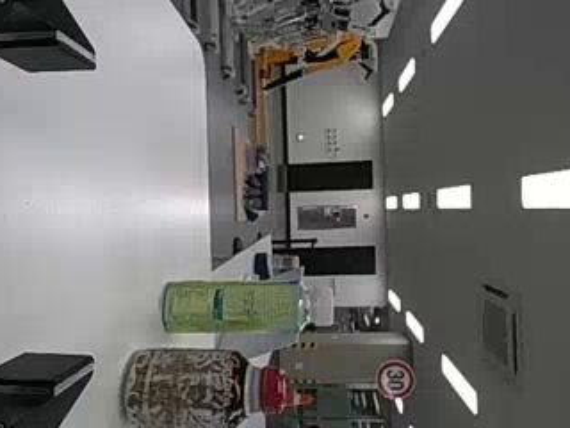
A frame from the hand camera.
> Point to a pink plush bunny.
not in this picture
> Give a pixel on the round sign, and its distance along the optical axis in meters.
(x=396, y=378), 4.66 meters
